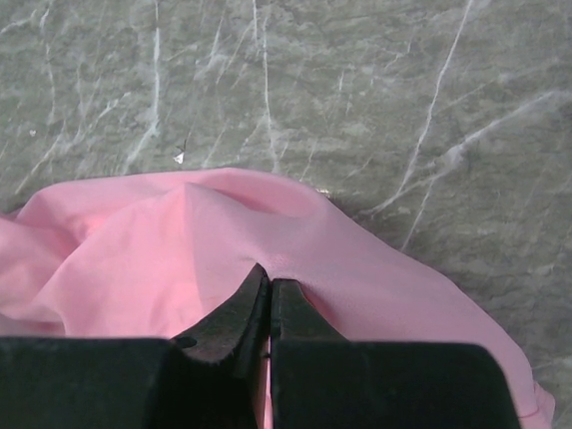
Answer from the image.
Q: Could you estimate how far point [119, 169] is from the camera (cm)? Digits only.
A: 37.8
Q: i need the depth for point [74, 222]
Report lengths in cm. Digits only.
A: 36.0
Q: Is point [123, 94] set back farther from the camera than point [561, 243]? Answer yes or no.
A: Yes.
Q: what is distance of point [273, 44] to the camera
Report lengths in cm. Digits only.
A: 34.1
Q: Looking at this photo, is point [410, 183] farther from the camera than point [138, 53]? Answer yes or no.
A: No.
